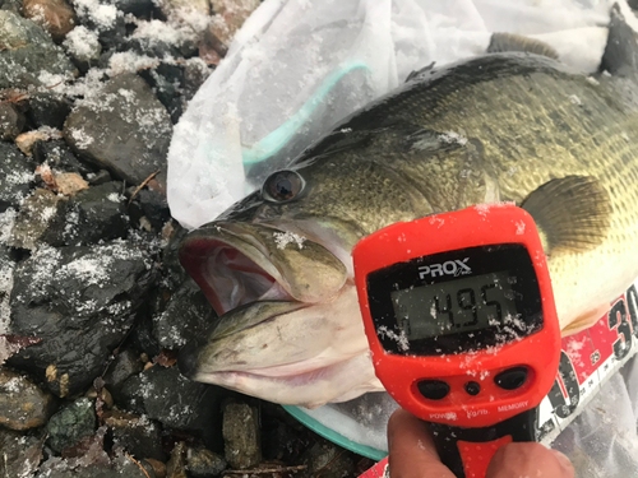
Between the dark pebble located at (x=77, y=309) and the red plastic housing located at (x=472, y=362), the nearer to the camera turns out to be the red plastic housing.
The lcd display screen located at (x=456, y=305) appears at a camera distance of 17.3 cm.
Comparing how far point (x=443, y=275) and point (x=246, y=100) are from the camera, the nearer is point (x=443, y=275).
